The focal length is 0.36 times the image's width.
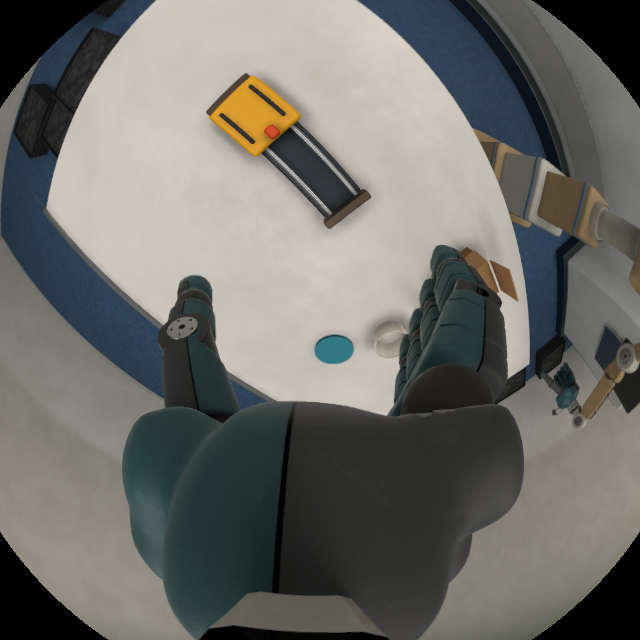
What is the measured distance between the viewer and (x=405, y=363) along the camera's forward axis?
169 millimetres

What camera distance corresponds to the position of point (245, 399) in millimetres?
2325

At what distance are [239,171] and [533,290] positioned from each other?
7.789ft

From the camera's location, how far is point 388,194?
1.296ft

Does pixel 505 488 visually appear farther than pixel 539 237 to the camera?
No

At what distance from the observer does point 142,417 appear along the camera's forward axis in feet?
0.143

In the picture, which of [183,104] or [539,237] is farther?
[539,237]

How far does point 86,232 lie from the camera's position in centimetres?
38.6

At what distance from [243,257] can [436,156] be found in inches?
18.19

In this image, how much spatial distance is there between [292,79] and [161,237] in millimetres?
441

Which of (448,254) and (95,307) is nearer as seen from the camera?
(448,254)

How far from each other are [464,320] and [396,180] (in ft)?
1.397

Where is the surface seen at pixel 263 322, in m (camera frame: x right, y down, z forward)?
(-0.147, 0.007, 0.590)

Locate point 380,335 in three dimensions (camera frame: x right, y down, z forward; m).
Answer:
(0.149, 0.038, 0.557)

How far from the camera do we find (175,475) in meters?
0.033

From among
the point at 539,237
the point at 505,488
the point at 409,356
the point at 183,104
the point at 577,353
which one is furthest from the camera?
the point at 577,353

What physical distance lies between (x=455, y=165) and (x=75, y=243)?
1.041m

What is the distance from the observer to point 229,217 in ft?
1.380

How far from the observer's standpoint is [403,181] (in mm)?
376

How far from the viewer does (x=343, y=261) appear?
1.600 ft

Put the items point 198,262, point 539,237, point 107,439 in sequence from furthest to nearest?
point 107,439, point 539,237, point 198,262

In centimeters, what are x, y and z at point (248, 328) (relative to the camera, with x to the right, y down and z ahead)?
(-19.2, 2.3, 60.2)

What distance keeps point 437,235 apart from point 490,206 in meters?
0.163
